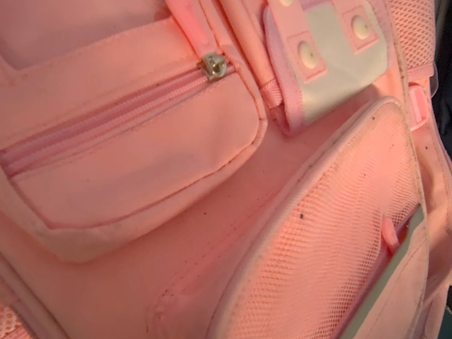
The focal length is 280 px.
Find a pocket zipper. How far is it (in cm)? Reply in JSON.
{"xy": [34, 151], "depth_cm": 9.0}
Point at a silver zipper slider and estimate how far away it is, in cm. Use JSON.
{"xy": [213, 65], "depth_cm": 11.6}
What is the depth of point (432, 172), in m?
0.22
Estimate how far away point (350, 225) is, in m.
0.14
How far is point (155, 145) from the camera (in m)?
0.11
